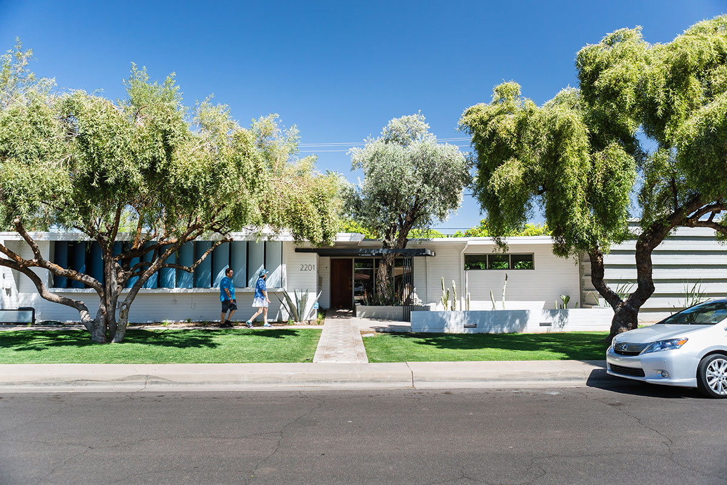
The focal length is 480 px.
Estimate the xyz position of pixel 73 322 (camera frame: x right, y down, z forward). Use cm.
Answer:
(-962, 264, 1588)

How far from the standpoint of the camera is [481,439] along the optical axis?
5023 millimetres

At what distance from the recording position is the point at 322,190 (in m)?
12.7

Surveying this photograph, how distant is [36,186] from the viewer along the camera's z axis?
8.12 meters

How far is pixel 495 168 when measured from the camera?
11.9 m

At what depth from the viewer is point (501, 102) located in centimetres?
1274

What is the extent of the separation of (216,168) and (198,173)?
1.17ft

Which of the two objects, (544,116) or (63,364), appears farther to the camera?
(544,116)

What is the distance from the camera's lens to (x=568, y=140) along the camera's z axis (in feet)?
31.7

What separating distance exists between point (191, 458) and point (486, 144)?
1005 cm

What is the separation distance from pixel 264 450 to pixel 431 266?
1510 cm

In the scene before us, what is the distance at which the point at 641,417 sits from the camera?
5.78 meters

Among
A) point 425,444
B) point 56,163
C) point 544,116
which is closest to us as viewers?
point 425,444

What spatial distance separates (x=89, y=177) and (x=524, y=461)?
28.1 feet

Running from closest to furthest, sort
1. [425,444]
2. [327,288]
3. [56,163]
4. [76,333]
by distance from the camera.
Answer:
[425,444]
[56,163]
[76,333]
[327,288]

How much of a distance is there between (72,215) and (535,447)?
9037 millimetres

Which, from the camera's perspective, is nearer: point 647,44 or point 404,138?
point 647,44

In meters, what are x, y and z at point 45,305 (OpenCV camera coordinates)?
(-10.58, 2.09, 15.96)

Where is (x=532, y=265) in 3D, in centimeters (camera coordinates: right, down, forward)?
(671, 93, 1908)

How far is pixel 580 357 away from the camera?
9.46m

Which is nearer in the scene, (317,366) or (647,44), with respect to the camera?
(317,366)

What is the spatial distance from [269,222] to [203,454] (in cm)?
765

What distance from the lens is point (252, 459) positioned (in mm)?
4449
